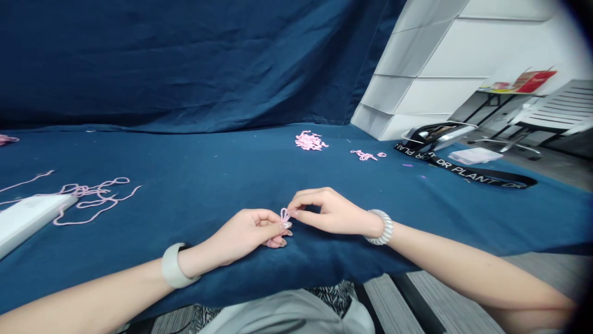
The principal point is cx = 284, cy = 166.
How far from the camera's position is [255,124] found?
2.038 feet

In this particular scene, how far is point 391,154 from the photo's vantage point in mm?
477

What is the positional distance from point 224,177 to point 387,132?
59.3 centimetres

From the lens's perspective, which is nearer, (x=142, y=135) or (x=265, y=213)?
(x=265, y=213)

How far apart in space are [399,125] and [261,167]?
1.692 ft

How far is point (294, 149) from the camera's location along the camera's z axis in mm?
495

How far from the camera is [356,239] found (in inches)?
9.25

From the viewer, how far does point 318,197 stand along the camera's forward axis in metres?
0.200

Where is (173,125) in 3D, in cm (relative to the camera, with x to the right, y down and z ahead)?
(-43.5, -21.4, 57.2)

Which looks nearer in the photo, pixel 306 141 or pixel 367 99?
pixel 306 141

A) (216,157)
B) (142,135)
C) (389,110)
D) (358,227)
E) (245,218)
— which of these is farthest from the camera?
(142,135)

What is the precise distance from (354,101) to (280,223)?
68.7 cm

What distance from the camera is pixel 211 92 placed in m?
0.510

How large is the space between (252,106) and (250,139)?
164mm

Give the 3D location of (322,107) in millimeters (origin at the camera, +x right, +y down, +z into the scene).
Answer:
(170, -347, 650)

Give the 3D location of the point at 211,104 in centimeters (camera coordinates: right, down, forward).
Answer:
(-27.4, -30.6, 54.4)

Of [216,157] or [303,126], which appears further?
[303,126]

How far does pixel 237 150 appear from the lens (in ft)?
1.567

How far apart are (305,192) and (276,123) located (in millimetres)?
543

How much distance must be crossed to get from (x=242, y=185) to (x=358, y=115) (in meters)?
0.659

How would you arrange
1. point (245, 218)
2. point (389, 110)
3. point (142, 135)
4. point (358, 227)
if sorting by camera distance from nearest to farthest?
point (358, 227)
point (245, 218)
point (389, 110)
point (142, 135)

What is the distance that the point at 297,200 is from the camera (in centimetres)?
21.4

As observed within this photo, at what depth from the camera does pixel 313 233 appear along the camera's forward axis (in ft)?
0.786
